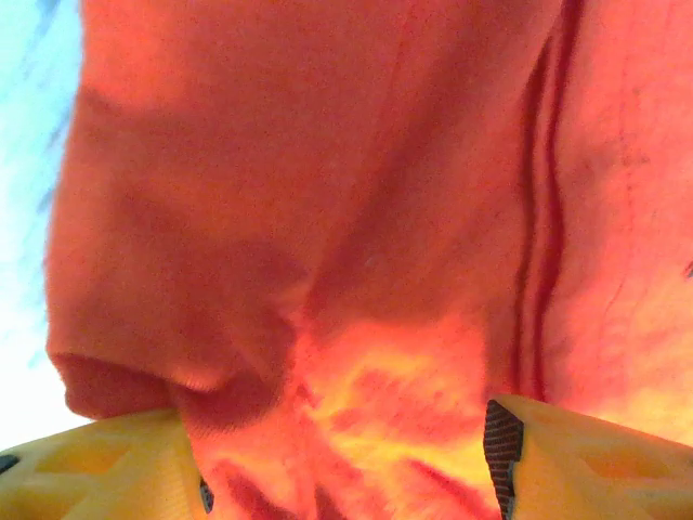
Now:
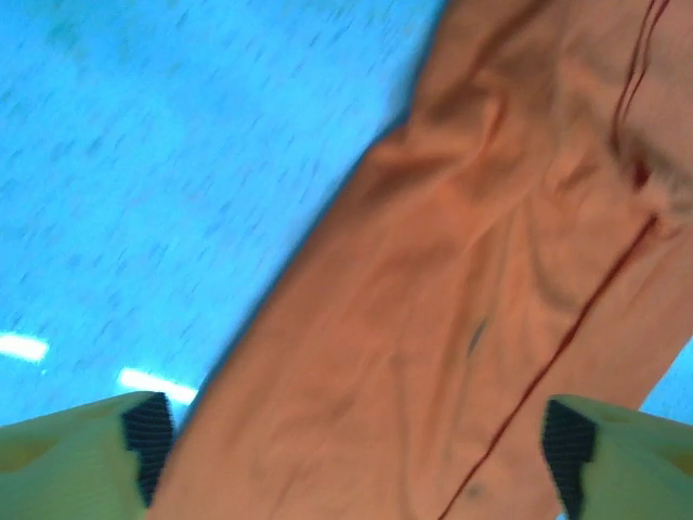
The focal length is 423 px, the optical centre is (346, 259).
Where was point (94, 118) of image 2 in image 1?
out of view
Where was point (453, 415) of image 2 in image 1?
out of view
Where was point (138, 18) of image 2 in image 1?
out of view
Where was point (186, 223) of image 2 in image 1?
out of view
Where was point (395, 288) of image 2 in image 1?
out of view
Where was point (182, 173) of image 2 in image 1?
out of view
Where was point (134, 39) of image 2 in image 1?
out of view
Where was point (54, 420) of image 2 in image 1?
on the gripper
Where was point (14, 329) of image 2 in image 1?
out of view
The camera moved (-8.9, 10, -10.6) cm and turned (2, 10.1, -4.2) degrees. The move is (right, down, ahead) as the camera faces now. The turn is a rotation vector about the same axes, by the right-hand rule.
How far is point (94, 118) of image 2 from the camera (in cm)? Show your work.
Same point in image 1: out of view, so can't triangulate
Estimated depth ≈ 15.7 cm
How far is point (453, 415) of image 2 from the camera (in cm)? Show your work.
Same point in image 1: out of view, so can't triangulate
Estimated depth ≈ 24.8 cm
